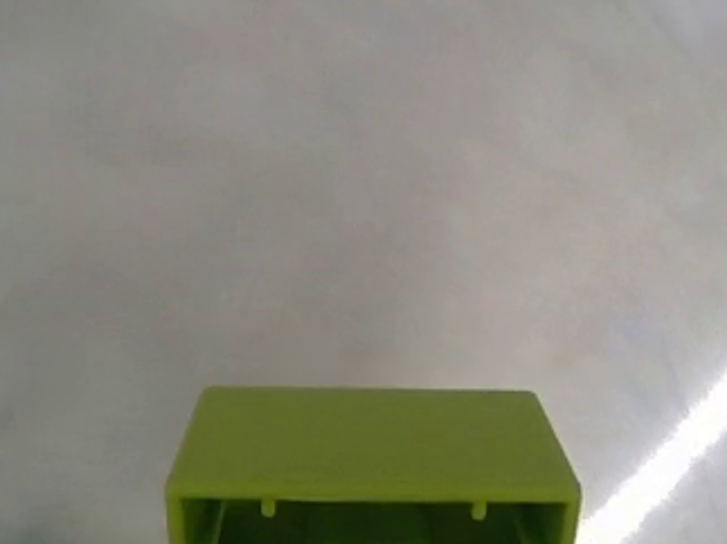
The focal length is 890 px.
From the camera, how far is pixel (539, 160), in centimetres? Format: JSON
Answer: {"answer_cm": 15.4}
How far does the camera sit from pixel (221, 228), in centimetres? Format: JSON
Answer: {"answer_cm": 15.4}
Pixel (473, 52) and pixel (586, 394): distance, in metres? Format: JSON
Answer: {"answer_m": 0.062}
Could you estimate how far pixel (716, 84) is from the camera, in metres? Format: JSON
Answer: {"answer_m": 0.153}
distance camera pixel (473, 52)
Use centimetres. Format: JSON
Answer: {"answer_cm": 15.3}
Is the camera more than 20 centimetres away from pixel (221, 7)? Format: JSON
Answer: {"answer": false}
